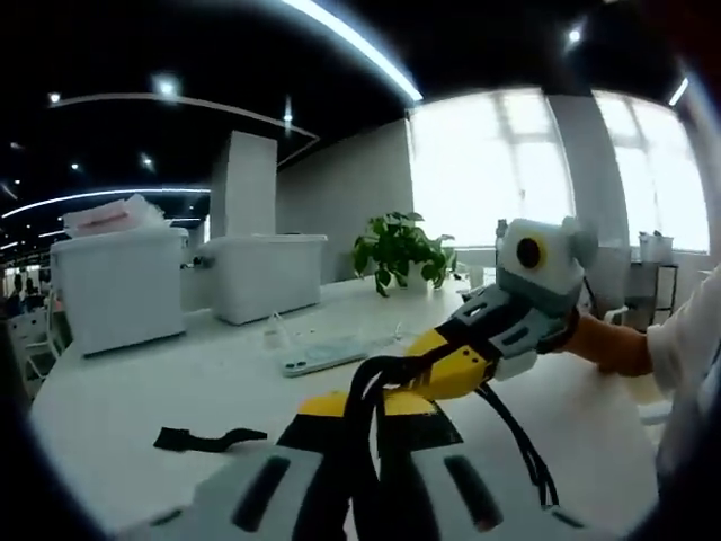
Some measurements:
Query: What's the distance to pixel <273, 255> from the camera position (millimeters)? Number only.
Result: 652
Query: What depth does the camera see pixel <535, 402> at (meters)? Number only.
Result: 0.195
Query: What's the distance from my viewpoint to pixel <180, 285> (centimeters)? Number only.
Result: 47.2
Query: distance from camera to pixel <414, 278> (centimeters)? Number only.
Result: 92.5
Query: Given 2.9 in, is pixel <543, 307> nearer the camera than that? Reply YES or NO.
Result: NO
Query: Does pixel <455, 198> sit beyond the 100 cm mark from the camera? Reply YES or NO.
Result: YES
